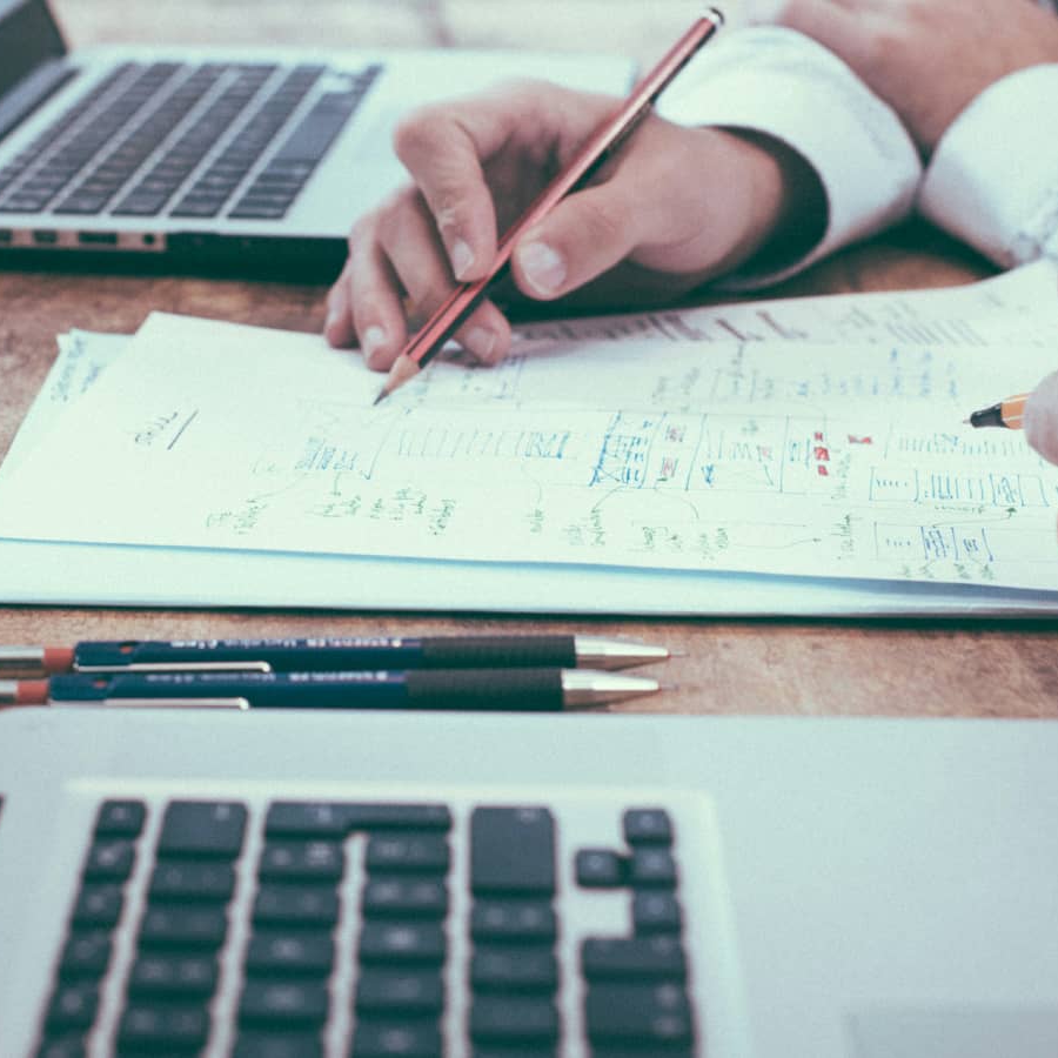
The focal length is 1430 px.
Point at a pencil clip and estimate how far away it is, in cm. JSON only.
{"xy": [180, 665], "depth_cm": 30.2}
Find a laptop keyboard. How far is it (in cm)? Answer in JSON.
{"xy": [180, 144], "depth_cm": 52.9}
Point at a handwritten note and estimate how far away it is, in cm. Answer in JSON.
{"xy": [564, 452], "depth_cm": 36.6}
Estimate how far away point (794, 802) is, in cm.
25.5
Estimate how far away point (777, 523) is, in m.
0.337
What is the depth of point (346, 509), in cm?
34.5
